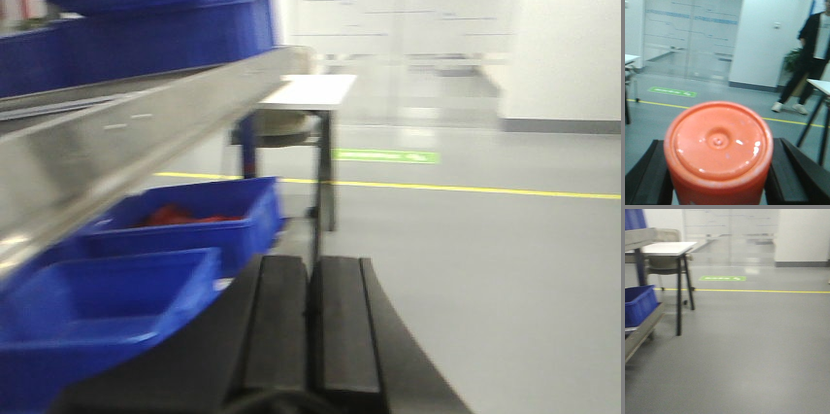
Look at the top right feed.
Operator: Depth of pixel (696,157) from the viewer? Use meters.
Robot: 0.081 m
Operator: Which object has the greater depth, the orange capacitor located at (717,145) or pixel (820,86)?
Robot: Pixel (820,86)
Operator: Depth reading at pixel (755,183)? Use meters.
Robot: 0.079 m
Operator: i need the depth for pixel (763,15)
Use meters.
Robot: 2.957 m
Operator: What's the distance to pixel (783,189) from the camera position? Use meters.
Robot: 0.079 m
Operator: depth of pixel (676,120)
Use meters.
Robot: 0.093 m
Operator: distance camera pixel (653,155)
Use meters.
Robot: 0.091 m
